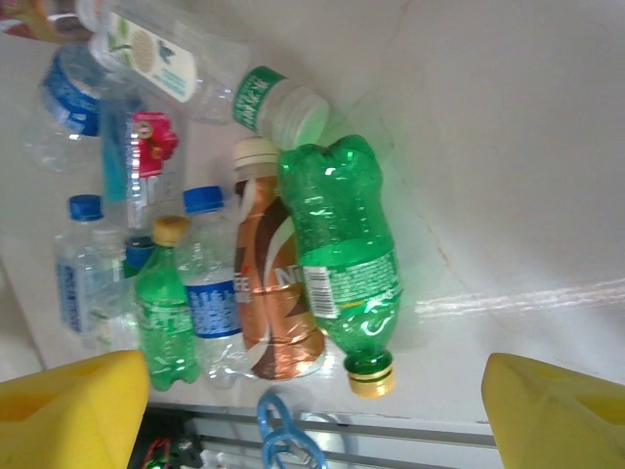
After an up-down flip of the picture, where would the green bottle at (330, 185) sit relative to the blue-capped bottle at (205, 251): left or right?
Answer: right
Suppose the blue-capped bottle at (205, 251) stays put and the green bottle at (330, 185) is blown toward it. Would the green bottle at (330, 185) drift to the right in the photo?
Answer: no
